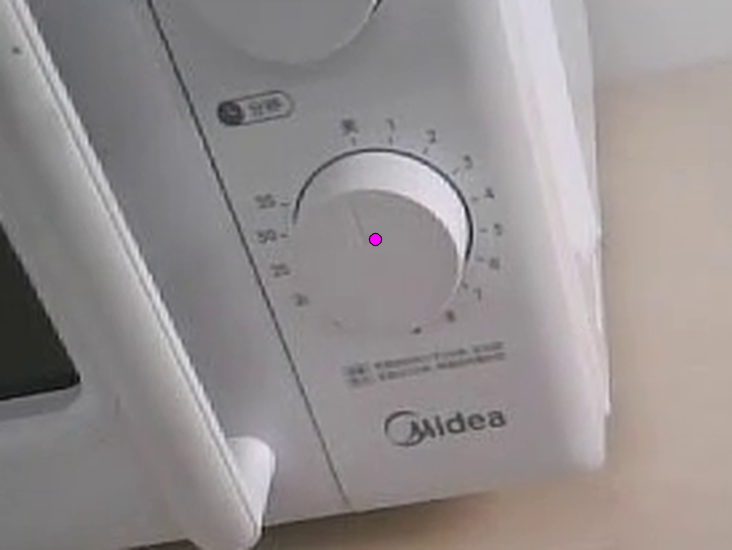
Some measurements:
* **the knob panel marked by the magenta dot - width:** 44 mm
